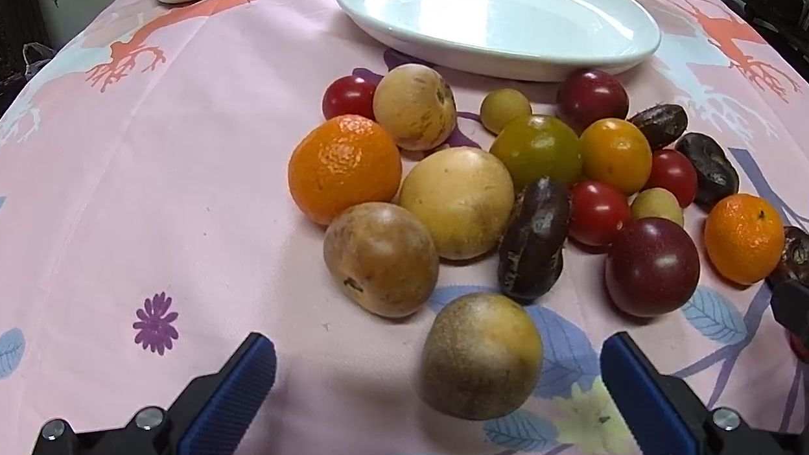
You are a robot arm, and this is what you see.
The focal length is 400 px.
Does the brownish-yellow round fruit seen at (380, 255) measure wider than 6.5 cm? (yes/no)
=> no
Could you work out how the white oval plate seen at (489, 12) must move to reach the yellowish fruit seen at (413, 103), in terms of the camera's left/right, up/down and forward/back? Answer in cm. Positive means right and down and forward.
=> [-5.3, +11.8, -12.2]
On screen, must the white oval plate seen at (489, 12) move down or up to reach the brownish-yellow round fruit seen at (380, 255)?
=> down
